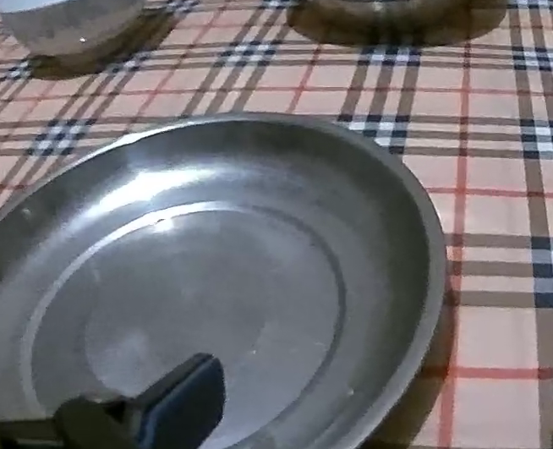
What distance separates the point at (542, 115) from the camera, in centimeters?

Around 32.2cm

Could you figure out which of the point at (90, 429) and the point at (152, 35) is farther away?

The point at (152, 35)

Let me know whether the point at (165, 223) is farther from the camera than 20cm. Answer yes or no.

Yes

